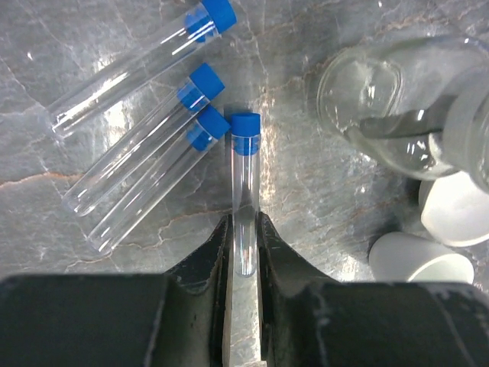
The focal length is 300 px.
[request] Measure the width of the blue-capped tube at pixel <245, 124> from the image.
[reply] approx. 1.3 cm
[request] If I'm looking through this camera, how far away is the blue-capped tube at pixel <245, 124>?
[reply] approx. 12.4 cm
